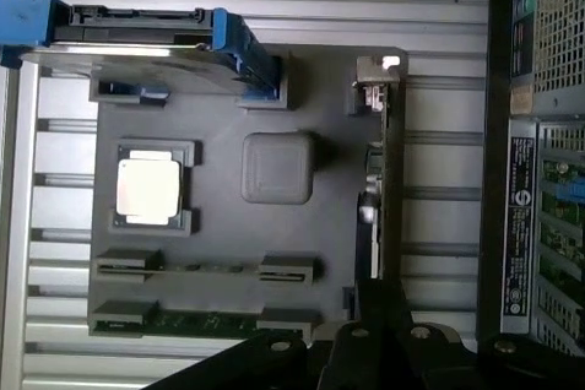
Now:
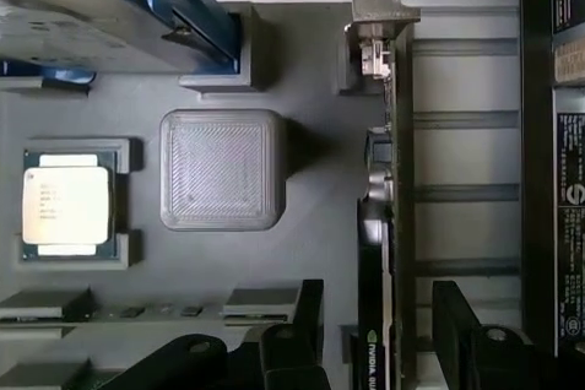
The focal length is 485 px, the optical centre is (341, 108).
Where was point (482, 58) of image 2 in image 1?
[459, 91]
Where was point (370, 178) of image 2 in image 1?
[367, 178]
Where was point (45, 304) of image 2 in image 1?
[132, 257]
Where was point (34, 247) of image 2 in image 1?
[124, 216]
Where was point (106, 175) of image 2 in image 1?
[177, 168]
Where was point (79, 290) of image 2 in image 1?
[153, 250]
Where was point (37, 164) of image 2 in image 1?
[128, 157]
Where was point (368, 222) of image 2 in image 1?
[364, 208]
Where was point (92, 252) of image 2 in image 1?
[165, 222]
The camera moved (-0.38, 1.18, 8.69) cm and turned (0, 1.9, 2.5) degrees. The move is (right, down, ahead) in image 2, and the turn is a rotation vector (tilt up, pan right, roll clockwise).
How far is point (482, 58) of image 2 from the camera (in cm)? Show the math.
Same point in image 1: (459, 91)
Lens distortion: small
With the camera's turn undone = (459, 91) rotated by (0, -1.9, -2.5) degrees = (441, 86)
Shift in x = 441 - 482 = -41 px
Pixels from centre = 441 - 341 = 100 px
Depth = (focal length * move right - pixels from centre * move ahead) / shift = (485 * (-0.38) - 100 * 8.69) / (-41) = (-184.3 - 869) / (-41) = -1053.3 / (-41) = 25.7 cm
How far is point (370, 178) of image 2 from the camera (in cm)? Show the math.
Same point in image 1: (367, 178)
Lens distortion: small
With the camera's turn undone = (367, 178) rotated by (0, -1.9, -2.5) degrees = (354, 177)
Shift in x = 354 - 370 = -16 px
Pixels from centre = 354 - 341 = 13 px
Depth = (focal length * move right - pixels from centre * move ahead) / shift = (485 * (-0.38) - 13 * 8.69) / (-16) = (-184.3 - 112.97) / (-16) = -297.27 / (-16) = 18.6 cm
